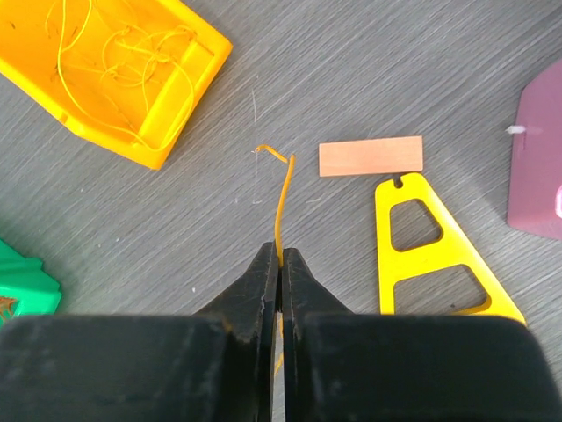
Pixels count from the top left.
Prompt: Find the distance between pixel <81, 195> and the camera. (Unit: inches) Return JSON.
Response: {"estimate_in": 14.7}

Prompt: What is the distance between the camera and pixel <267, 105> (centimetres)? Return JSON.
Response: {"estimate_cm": 31.8}

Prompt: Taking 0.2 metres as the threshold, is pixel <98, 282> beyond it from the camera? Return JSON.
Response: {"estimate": true}

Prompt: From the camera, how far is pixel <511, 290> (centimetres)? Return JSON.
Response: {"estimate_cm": 26.0}

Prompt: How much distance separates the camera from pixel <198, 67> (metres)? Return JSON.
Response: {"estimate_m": 0.296}

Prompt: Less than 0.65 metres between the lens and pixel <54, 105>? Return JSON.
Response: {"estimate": true}

